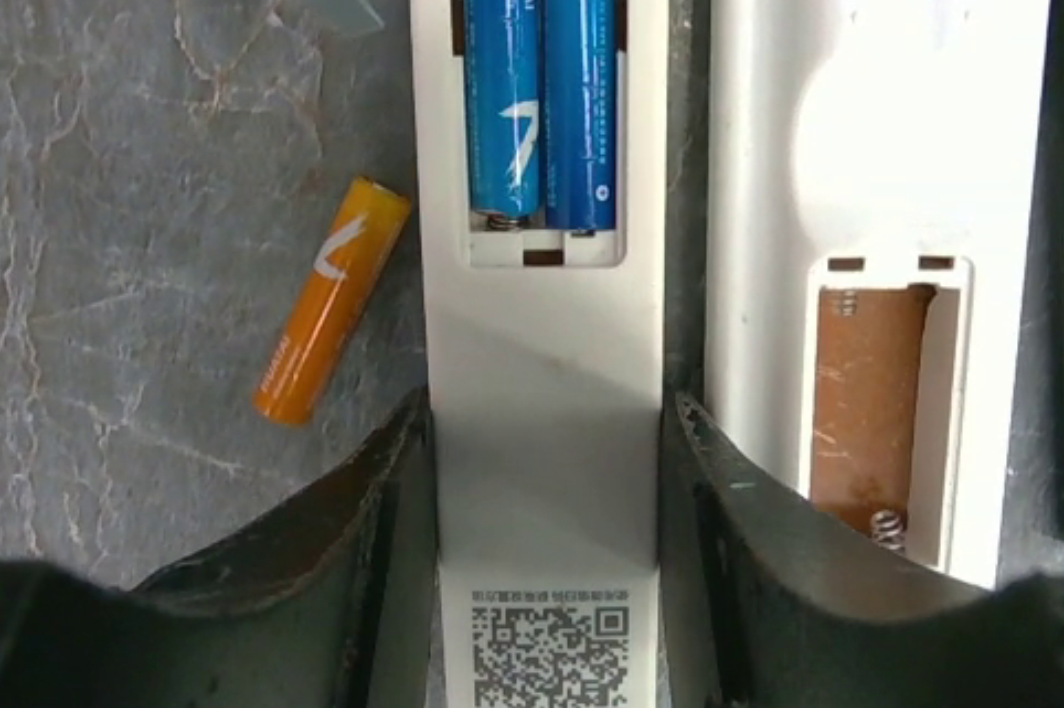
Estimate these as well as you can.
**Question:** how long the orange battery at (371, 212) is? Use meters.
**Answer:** 0.043 meters

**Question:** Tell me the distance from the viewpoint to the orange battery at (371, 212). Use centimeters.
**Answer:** 13.5 centimeters

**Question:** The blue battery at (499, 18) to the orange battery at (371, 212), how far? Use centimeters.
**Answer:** 3.7 centimeters

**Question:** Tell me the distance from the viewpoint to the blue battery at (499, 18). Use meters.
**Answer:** 0.119 meters

